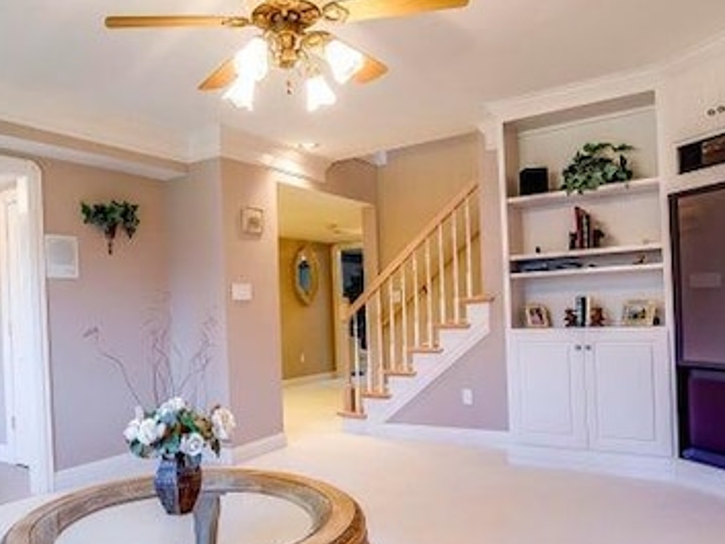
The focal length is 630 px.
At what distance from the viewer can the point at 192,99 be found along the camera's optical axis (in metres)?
3.90

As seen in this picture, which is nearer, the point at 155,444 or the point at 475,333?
the point at 155,444

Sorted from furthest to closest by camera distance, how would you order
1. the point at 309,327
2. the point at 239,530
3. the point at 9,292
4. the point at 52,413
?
the point at 309,327
the point at 9,292
the point at 52,413
the point at 239,530

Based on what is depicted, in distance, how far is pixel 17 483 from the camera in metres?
4.01

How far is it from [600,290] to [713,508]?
1.61 meters

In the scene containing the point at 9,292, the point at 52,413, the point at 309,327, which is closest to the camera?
the point at 52,413

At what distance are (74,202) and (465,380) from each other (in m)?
3.29

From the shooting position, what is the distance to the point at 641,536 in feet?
10.3

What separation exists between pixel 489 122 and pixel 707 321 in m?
1.96

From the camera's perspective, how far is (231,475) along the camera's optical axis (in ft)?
7.84

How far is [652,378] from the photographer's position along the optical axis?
13.6ft

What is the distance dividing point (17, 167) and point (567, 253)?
12.1ft

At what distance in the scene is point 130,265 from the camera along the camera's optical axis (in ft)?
14.8

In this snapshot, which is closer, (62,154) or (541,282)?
(62,154)

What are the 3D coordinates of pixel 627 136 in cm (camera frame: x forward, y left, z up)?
(473, -180, 93)

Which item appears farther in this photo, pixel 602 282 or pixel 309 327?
pixel 309 327

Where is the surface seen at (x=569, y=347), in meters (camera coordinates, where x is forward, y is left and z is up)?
(4.40, -1.35, -0.52)

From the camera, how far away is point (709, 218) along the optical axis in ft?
12.8

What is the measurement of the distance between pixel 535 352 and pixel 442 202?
2608 mm

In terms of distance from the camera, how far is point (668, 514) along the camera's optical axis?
3465mm

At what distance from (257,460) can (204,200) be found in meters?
2.04

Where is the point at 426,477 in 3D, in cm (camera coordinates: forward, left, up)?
(417, -40, -136)

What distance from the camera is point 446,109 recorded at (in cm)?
460
